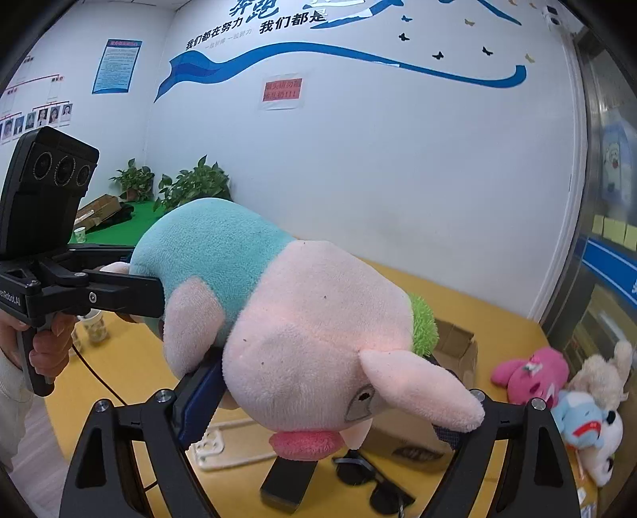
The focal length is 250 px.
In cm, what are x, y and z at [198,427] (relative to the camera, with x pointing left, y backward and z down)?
(4.1, -6.4, 5.2)

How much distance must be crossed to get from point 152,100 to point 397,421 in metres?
2.60

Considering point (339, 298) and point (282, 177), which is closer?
point (339, 298)

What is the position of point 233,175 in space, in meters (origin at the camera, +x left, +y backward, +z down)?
(0.464, -1.187, -0.541)

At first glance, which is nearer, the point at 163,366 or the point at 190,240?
the point at 190,240

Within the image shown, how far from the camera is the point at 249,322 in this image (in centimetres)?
7.6

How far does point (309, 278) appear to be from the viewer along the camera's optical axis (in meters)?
0.08

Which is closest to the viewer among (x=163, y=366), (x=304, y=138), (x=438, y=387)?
(x=438, y=387)

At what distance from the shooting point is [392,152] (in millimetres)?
834

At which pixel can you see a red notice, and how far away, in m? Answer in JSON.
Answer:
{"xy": [281, 91], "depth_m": 0.912}

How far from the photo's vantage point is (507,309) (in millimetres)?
810

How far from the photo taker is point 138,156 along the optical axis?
1528mm

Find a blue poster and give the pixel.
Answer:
(116, 66)

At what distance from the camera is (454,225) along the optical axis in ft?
2.71

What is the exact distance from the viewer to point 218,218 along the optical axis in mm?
87

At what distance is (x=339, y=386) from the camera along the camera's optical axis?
72 millimetres

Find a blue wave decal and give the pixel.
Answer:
(339, 50)

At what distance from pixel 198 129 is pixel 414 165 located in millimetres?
1289

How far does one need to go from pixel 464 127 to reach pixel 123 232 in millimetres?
1574

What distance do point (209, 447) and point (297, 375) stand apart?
1.047 feet
